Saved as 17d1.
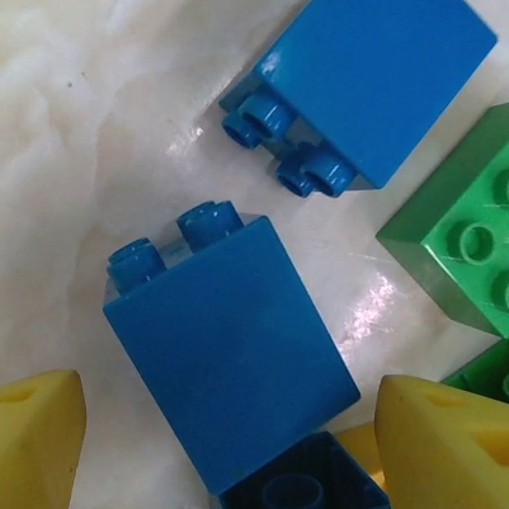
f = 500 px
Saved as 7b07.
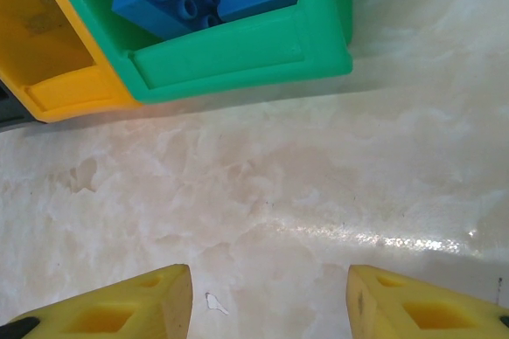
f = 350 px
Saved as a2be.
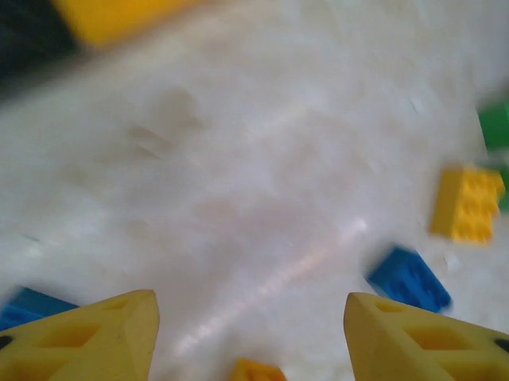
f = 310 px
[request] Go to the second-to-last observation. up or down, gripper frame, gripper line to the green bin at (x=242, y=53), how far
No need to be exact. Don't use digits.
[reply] Up: five centimetres.
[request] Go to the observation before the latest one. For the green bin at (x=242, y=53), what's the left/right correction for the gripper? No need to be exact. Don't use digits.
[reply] Left: one centimetre.
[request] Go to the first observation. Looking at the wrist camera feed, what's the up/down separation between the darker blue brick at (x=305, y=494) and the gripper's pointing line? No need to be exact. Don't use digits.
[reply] Down: three centimetres.
